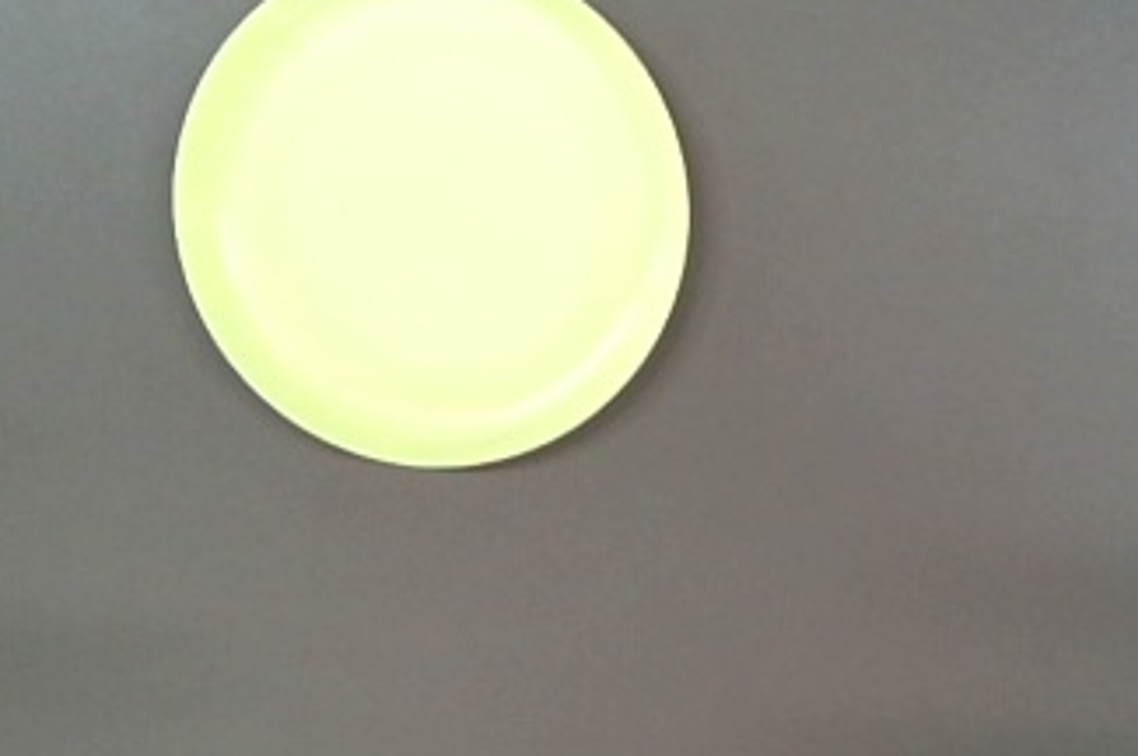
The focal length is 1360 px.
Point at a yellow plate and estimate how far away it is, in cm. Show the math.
Position in the image: (435, 208)
Edges: (245, 21), (618, 394)
Apparent size = sqrt((618 - 245)^2 + (394 - 21)^2) = 528 px
Actual size: about 18.6 cm
Distance = focal length * actual size / apparent size = 1360 * 18.6 / 528 = 47.9 cm
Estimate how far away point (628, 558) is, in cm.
53.5
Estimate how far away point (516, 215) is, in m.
0.502
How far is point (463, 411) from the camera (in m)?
0.514
